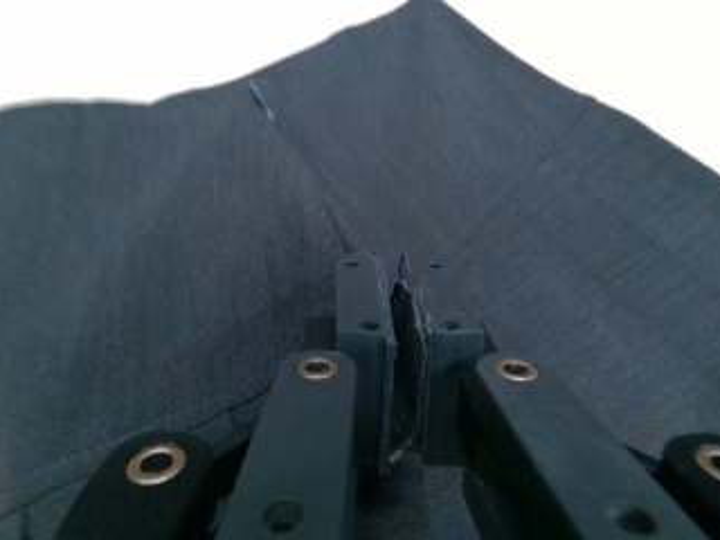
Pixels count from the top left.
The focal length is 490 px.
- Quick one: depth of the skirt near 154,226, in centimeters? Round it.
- 17 cm
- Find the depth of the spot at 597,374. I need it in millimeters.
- 174 mm
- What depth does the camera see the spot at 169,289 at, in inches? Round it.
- 7 in
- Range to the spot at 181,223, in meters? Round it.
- 0.18 m
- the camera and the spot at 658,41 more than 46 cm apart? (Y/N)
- N
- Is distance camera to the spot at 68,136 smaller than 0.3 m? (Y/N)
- Y
